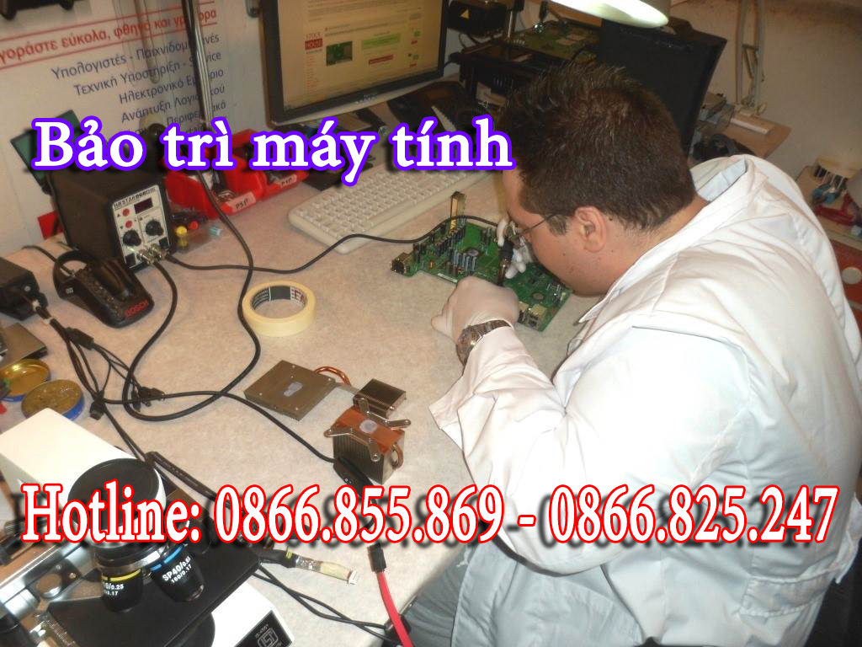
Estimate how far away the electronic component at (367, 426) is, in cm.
72.1
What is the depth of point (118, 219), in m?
0.92
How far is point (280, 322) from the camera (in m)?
0.89
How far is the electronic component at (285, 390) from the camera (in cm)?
78.2
